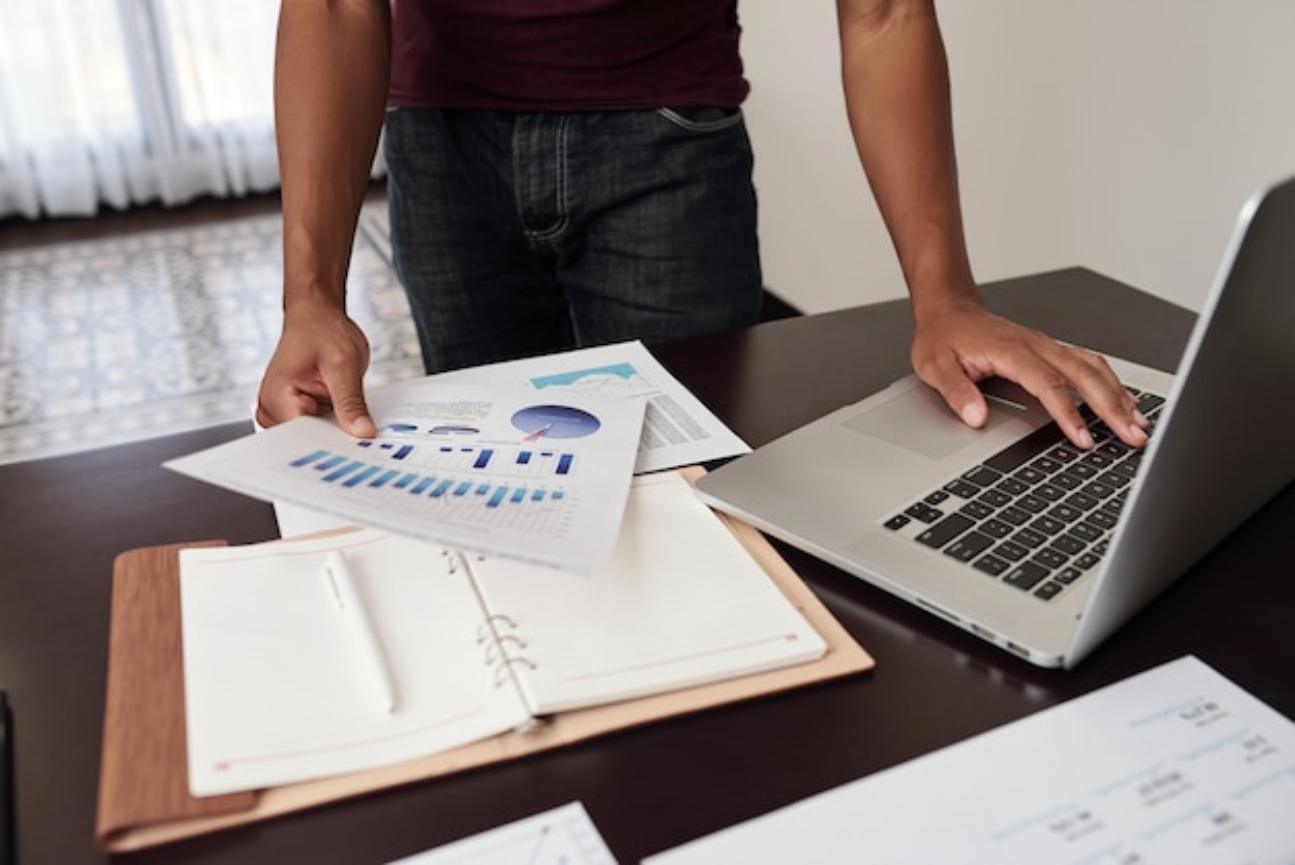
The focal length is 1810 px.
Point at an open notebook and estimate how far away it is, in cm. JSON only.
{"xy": [551, 613], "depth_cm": 85.5}
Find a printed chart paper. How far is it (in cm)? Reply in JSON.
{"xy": [456, 470], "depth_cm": 92.5}
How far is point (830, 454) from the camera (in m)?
0.994
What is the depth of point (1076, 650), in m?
0.824
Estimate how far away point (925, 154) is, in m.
1.221
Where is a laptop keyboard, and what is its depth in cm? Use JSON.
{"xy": [1033, 508], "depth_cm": 92.7}
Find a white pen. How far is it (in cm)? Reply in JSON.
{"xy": [360, 628], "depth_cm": 83.4}
